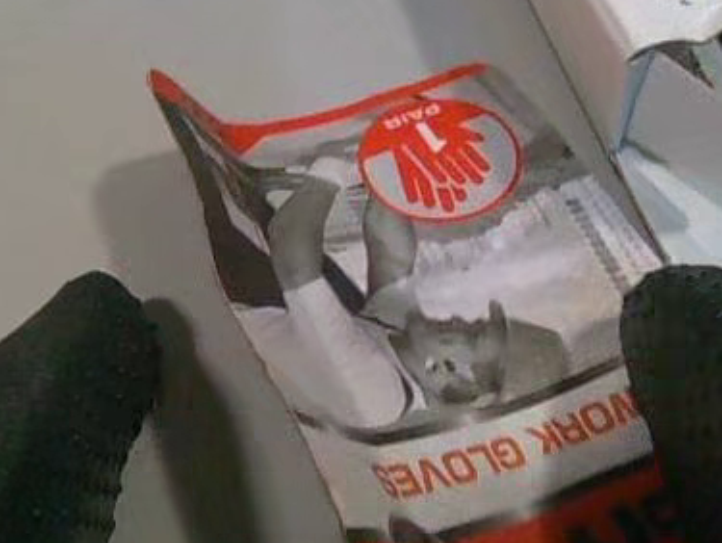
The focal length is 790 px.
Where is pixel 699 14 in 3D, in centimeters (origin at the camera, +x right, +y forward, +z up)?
(5.0, 11.6, 3.8)

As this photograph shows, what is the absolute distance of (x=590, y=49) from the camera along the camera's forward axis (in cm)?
12.5

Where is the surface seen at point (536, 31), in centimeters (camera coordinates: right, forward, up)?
(3.4, 15.1, 4.6)

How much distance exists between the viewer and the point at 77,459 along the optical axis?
7.4 centimetres

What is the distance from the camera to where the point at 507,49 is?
0.148 m

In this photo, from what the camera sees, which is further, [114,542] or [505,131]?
[505,131]

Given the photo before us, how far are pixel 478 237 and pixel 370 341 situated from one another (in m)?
0.025

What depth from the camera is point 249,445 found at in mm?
103

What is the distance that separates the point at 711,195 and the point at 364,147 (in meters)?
0.057

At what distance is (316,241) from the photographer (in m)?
0.115

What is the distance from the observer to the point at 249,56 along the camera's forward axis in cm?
14.3

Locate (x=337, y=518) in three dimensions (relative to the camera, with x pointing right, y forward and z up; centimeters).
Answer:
(-0.3, 9.8, -3.1)

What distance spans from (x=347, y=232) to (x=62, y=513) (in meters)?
0.060

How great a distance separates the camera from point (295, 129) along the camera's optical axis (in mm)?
130

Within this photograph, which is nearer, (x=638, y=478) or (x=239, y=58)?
(x=638, y=478)

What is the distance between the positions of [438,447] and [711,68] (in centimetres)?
7.3

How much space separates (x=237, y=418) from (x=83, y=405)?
3.0 centimetres

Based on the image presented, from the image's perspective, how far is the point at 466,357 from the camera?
0.104 metres

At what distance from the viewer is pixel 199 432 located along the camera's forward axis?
10.3 cm

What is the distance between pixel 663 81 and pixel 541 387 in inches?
2.01
